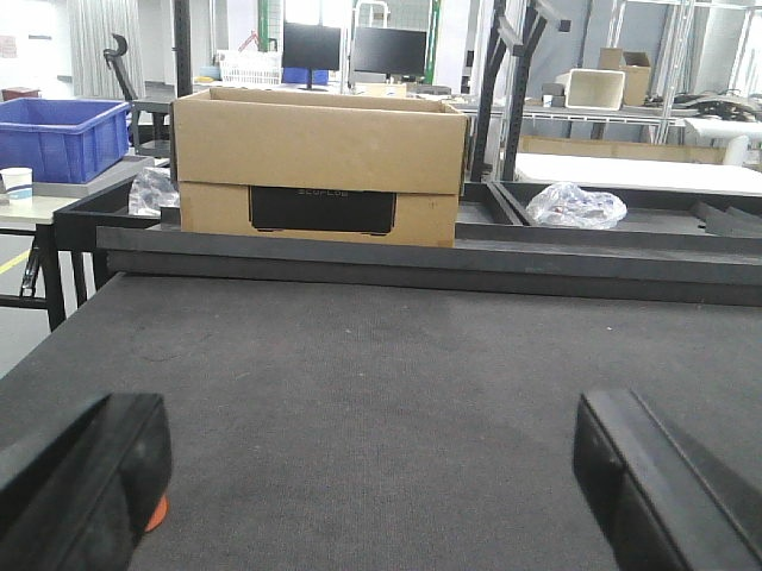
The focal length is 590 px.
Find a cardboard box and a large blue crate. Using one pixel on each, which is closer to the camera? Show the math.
Cardboard box: pixel (316, 161), depth ≈ 95.9 cm
Large blue crate: pixel (60, 133), depth ≈ 151.5 cm
Depths: 95.9 < 151.5
Closer to the camera: cardboard box
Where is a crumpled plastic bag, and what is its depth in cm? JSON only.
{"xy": [578, 206], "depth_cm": 177.0}
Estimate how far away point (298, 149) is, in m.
0.947
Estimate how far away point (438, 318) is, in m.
0.894
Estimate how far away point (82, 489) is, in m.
0.081
